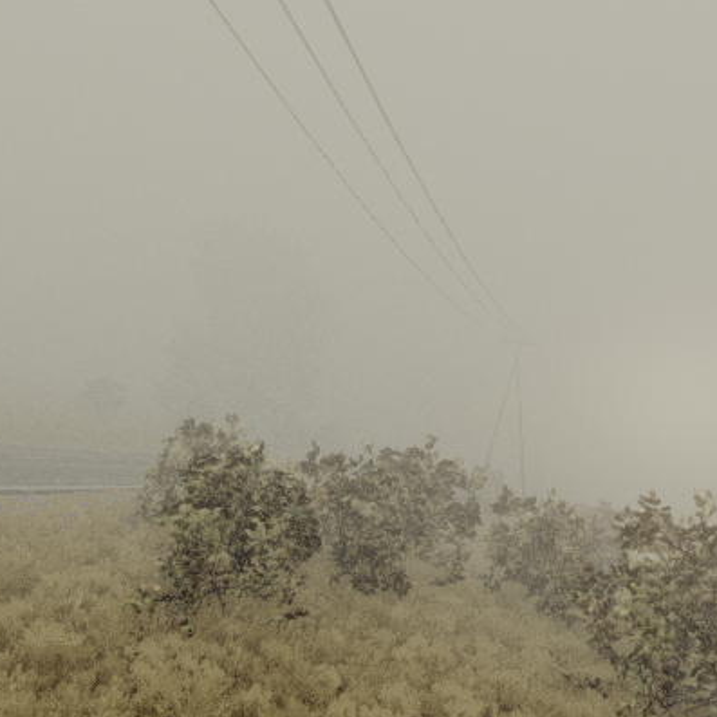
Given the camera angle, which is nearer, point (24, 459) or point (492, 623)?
point (492, 623)

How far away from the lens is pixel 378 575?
447 inches

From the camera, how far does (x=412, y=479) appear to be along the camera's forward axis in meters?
14.6

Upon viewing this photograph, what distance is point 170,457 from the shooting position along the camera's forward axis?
13.1 m

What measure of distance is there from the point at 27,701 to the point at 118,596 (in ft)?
13.8

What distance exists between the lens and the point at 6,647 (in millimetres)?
7511

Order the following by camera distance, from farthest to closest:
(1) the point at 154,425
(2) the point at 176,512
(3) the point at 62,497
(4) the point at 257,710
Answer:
(1) the point at 154,425 → (3) the point at 62,497 → (2) the point at 176,512 → (4) the point at 257,710

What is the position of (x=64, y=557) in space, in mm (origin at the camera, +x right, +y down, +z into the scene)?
(-5295, 3662, 10513)

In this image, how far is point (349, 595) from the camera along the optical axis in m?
11.0

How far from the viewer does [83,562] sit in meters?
10.9

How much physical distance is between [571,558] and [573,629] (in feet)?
6.47

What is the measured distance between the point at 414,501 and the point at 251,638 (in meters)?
6.51

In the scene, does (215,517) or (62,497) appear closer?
(215,517)

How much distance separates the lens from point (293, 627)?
31.1 feet

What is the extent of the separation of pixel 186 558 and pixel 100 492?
10.5 meters

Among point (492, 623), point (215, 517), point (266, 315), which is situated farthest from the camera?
point (266, 315)

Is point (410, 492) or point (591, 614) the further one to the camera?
point (410, 492)

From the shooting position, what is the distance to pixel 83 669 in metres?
7.32

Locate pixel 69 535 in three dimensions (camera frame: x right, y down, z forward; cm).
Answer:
(-599, 378, 1219)
